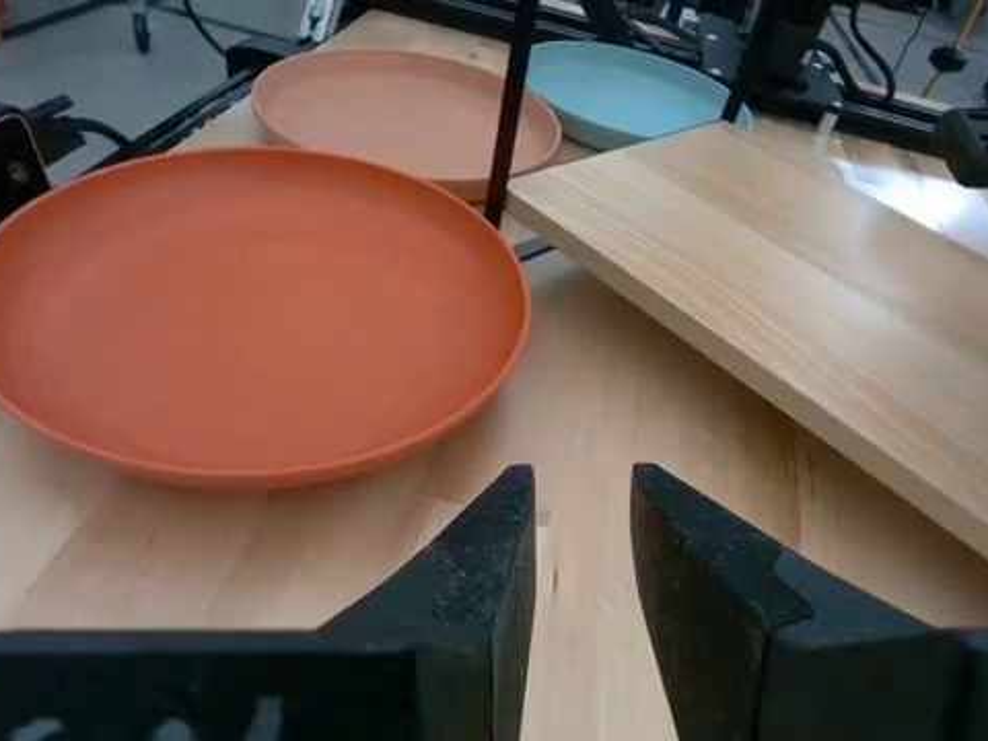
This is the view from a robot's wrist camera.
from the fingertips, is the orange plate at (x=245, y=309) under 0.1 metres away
no
